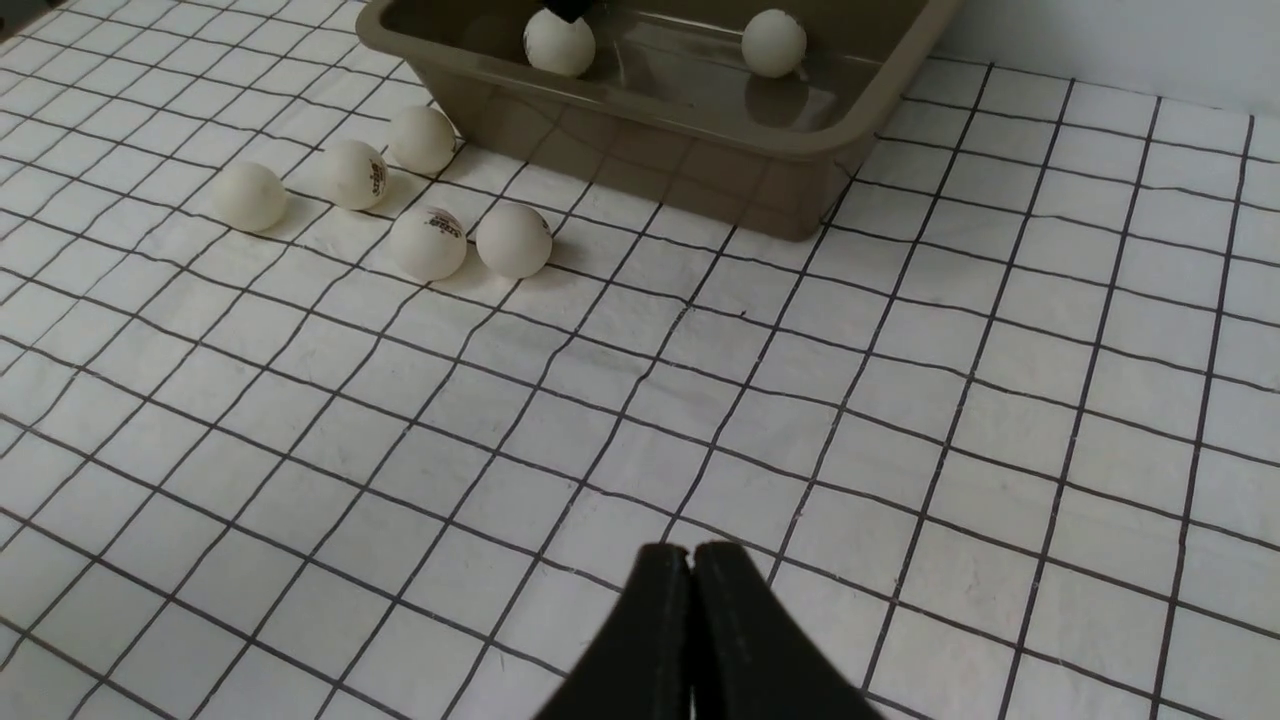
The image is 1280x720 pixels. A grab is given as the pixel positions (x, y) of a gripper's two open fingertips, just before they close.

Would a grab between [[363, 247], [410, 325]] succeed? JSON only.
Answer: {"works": false, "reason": "misses"}

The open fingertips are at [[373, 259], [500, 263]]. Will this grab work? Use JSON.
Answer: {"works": false, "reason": "blocked"}

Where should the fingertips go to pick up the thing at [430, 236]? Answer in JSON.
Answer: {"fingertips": [[408, 308], [481, 221]]}

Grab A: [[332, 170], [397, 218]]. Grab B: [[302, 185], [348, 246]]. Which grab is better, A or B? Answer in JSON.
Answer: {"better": "A", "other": "slips"}

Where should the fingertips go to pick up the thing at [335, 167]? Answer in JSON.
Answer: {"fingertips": [[299, 200], [424, 186]]}

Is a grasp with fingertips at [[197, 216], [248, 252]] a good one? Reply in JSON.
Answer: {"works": false, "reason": "slips"}

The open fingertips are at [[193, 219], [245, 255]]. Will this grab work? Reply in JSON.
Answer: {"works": false, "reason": "misses"}

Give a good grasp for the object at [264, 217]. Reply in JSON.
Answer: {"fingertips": [[208, 232], [304, 187]]}

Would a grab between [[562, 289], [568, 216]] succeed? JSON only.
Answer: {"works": false, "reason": "slips"}

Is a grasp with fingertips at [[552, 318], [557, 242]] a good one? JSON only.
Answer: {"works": false, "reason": "finger_hits_object"}

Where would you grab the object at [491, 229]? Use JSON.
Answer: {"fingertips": [[499, 293], [551, 226]]}

